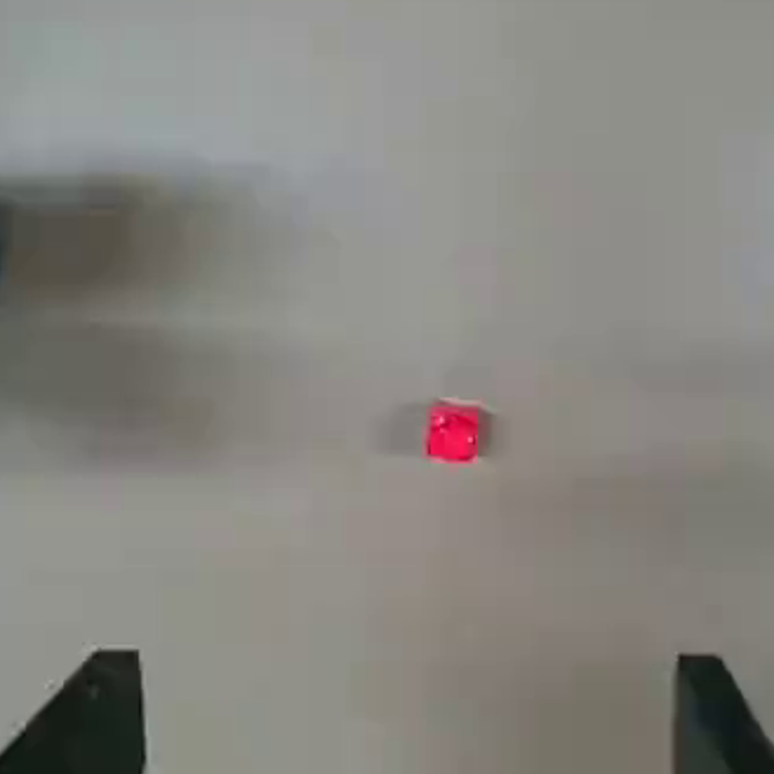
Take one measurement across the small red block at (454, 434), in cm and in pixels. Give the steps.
Actual span ~ 3.7 cm
Edge pixels: (452, 462), (457, 404)
Apparent span = sqrt((457 - 452)**2 + (462 - 404)**2) = 58 px
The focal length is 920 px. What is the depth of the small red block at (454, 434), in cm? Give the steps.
Distance from the camera = focal length * actual span / apparent span = 920 * 3.7 / 58 = 58.7 cm
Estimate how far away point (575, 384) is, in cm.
61.2
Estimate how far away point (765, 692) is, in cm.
63.8
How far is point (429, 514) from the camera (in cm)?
62.3
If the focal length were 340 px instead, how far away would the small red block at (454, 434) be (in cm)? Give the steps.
Distance from the camera = focal length * actual span / apparent span = 340 * 3.7 / 58 = 21.7 cm
